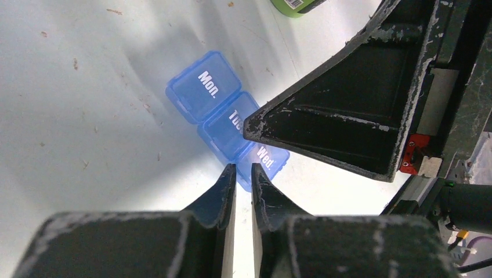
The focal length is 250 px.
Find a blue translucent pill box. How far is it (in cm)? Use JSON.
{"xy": [203, 92], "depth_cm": 14.0}
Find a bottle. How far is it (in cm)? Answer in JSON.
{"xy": [292, 11], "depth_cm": 20.3}
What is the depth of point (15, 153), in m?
0.11
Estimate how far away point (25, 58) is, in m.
0.11
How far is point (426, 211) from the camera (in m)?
0.32
